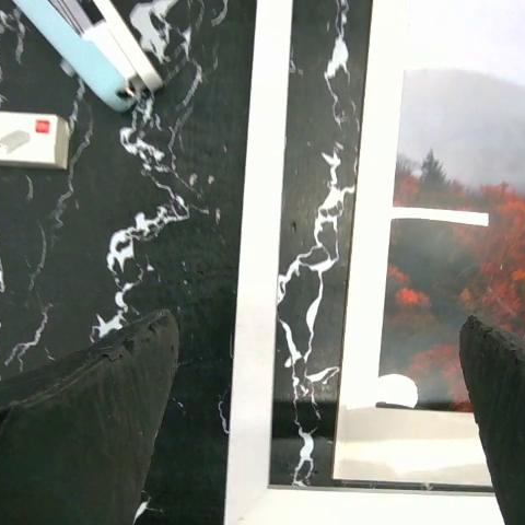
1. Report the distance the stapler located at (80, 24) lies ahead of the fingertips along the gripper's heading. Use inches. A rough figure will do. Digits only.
8
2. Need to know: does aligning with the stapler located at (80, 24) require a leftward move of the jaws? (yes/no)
yes
